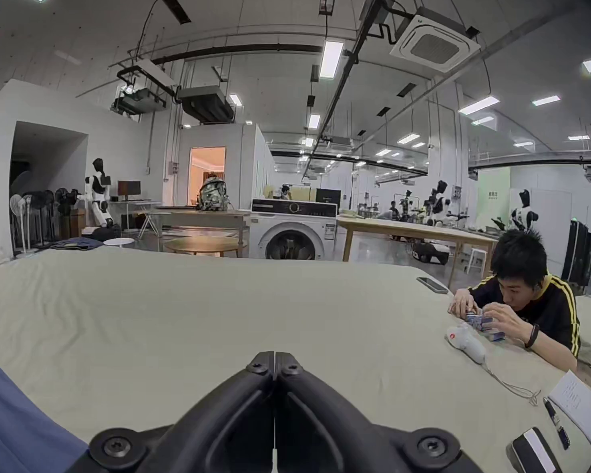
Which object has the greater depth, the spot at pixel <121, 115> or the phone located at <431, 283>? The spot at pixel <121, 115>
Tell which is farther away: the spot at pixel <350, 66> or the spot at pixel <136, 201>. The spot at pixel <136, 201>
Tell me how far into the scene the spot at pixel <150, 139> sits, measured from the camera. About 17.2 feet
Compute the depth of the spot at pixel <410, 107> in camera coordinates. About 19.2 feet
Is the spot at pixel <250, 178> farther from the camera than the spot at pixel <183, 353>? Yes
